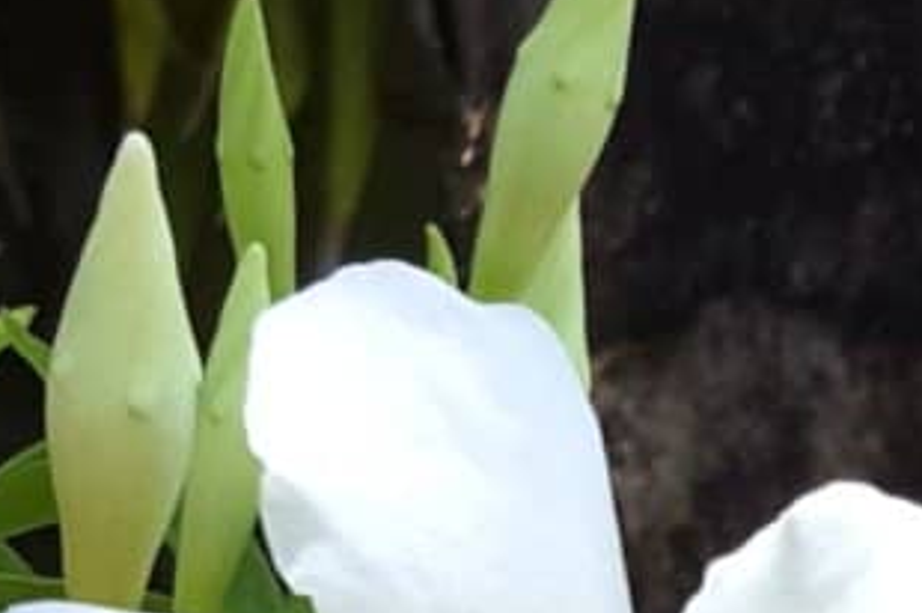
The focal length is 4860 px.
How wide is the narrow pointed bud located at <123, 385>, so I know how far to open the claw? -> 1.2 centimetres
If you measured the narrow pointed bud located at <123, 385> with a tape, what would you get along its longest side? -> 3.7 centimetres
